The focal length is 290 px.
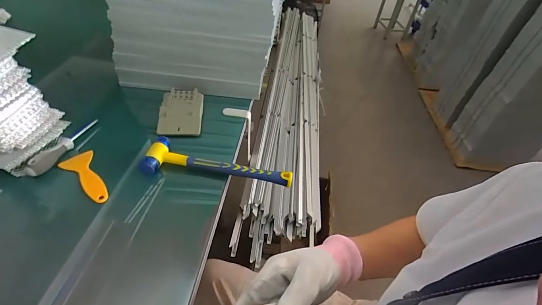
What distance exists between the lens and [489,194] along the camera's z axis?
246 mm

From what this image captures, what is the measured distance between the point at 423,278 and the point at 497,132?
1.757m

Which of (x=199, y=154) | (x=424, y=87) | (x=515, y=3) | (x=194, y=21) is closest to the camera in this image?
(x=194, y=21)

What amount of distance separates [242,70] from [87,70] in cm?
90.8

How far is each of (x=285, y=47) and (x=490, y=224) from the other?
1.153 meters

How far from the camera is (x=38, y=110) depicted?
520 millimetres

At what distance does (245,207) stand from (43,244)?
43.5 centimetres

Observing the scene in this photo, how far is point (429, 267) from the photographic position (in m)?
0.264

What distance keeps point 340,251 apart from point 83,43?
1541 millimetres

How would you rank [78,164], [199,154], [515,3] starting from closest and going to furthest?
[78,164], [199,154], [515,3]

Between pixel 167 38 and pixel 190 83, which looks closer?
pixel 167 38

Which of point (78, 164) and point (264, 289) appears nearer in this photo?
point (264, 289)

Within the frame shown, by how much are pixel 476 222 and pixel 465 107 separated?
185.2 cm

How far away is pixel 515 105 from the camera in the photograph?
4.812 feet

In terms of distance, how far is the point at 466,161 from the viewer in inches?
68.64

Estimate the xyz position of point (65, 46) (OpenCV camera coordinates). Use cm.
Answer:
(-94.6, -48.9, 134.2)

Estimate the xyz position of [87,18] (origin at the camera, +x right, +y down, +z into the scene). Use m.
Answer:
(-0.823, -0.604, 1.310)

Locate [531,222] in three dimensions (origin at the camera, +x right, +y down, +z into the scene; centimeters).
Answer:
(18.2, 4.9, 20.3)

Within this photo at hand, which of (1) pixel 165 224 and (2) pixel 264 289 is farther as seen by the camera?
(1) pixel 165 224

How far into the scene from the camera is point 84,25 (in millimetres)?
1319

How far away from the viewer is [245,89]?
2.265ft

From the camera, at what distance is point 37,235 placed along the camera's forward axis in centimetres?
61.3

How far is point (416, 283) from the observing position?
0.259 m
